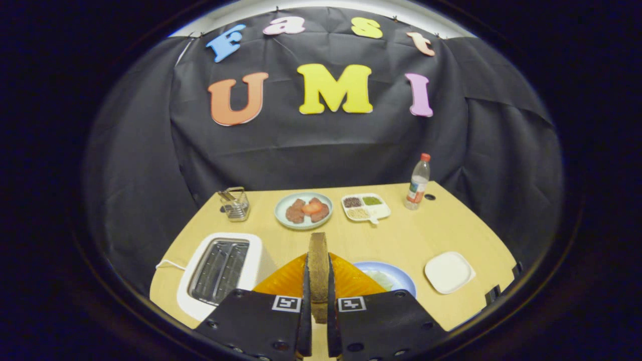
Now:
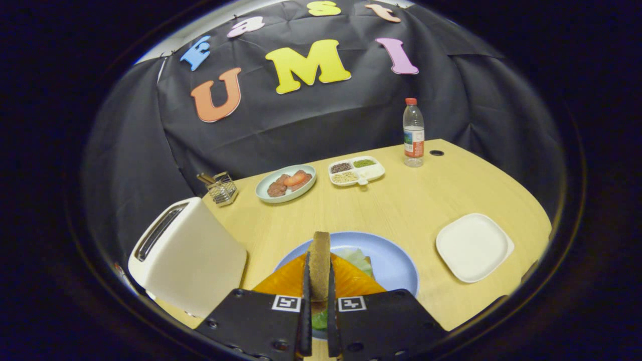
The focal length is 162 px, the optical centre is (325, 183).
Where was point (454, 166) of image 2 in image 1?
[443, 211]
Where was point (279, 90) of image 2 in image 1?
[302, 109]
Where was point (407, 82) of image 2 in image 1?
[418, 122]
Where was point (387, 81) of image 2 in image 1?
[403, 120]
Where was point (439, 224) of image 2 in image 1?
[427, 257]
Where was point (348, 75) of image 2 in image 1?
[370, 108]
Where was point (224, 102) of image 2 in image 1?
[243, 107]
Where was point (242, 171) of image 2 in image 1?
[248, 183]
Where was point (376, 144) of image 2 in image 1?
[379, 179]
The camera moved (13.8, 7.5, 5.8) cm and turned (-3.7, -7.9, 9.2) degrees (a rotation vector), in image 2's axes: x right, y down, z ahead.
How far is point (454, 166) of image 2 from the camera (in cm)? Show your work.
Match in image 1: (443, 211)
Lens distortion: too large to triangulate
Depth by eye ≈ 39.6 cm
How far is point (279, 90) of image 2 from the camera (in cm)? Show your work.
Match in image 1: (302, 109)
Lens distortion: too large to triangulate
Depth by eye ≈ 61.8 cm
